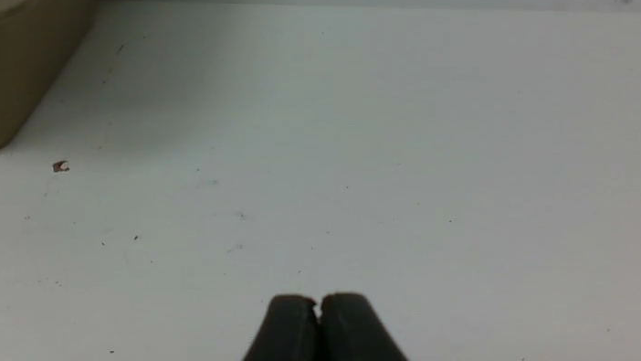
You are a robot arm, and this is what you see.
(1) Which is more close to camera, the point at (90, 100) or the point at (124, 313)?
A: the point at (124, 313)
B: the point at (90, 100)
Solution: A
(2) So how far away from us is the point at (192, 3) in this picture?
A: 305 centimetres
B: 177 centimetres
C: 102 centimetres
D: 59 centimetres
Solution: D
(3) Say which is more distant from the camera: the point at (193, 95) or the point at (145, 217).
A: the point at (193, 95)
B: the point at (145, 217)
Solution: A
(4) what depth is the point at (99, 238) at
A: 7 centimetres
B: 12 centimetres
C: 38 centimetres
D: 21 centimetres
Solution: C
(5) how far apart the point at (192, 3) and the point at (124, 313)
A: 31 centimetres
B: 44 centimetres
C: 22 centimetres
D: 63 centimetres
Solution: A
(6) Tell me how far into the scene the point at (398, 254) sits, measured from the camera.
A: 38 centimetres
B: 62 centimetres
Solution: A
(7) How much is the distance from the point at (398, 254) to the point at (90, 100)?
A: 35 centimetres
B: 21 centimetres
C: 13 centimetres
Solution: B
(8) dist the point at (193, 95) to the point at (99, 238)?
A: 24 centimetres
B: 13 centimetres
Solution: B
